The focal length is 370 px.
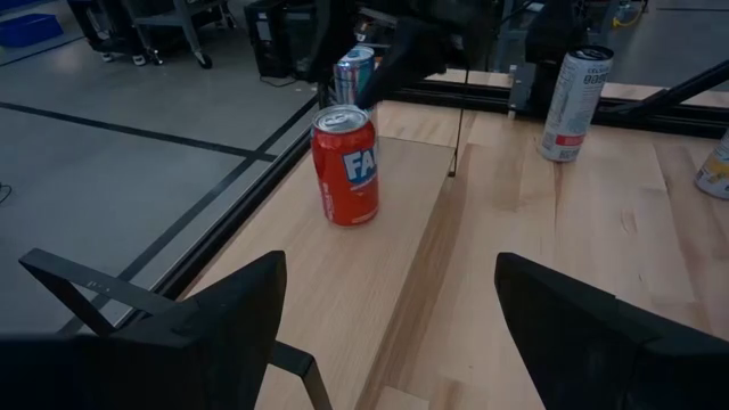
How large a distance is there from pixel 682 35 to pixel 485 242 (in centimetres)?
430.9

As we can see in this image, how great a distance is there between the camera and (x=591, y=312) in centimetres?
7.1

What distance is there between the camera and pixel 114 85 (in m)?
3.37

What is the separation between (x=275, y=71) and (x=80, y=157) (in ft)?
5.55

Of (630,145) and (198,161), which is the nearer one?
(630,145)

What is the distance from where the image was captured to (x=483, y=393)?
32.0cm

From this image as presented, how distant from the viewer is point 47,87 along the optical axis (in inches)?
136.00

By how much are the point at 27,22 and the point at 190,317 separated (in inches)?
248.92

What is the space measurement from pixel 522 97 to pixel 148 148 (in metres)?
2.54

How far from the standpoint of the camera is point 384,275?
0.37 m

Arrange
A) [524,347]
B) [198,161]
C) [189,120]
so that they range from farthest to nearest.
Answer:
1. [189,120]
2. [198,161]
3. [524,347]

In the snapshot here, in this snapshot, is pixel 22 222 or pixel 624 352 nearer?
pixel 624 352

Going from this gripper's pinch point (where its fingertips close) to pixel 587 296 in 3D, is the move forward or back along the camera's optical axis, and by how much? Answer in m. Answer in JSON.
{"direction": "back", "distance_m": 0.032}

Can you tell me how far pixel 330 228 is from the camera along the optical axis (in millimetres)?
419

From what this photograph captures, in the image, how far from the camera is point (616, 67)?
9.570 feet

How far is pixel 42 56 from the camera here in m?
4.19

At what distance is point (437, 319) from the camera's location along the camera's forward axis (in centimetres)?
37.7

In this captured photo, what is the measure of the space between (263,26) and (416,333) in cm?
335.7

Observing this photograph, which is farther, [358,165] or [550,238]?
[550,238]

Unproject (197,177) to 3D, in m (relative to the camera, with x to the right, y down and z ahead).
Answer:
(-1.003, -0.188, 2.178)

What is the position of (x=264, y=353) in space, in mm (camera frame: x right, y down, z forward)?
(-24, 34, 87)

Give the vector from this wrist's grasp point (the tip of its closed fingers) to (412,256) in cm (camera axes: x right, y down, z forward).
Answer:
(3.7, 3.0, 27.1)

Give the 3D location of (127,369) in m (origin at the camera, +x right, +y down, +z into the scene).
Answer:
(-0.027, 0.018, 0.041)

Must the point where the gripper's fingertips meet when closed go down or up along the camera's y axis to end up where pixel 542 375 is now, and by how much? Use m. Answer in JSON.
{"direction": "down", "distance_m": 0.020}

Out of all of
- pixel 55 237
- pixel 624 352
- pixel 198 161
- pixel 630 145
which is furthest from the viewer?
pixel 198 161

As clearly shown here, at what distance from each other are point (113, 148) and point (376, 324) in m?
2.85

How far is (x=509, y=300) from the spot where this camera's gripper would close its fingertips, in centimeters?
3.1
